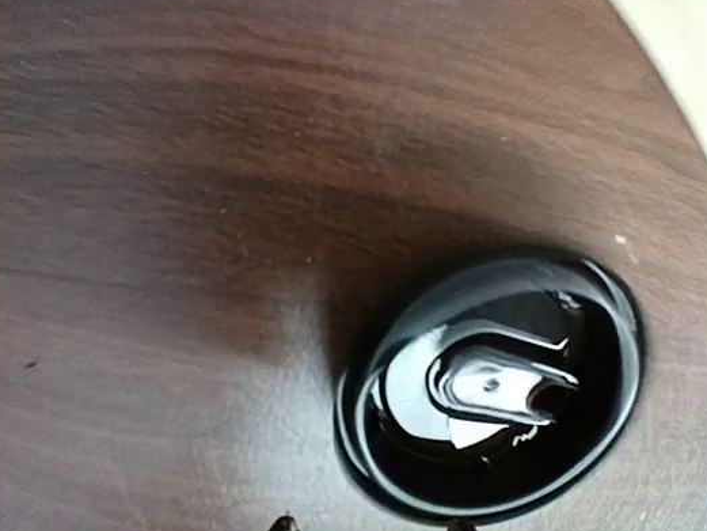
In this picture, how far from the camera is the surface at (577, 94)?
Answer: 120 mm
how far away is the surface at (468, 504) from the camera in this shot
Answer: 123 mm
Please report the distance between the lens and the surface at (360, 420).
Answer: 113 mm
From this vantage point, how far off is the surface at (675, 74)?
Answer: 122 mm
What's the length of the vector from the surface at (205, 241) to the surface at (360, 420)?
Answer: 61 mm
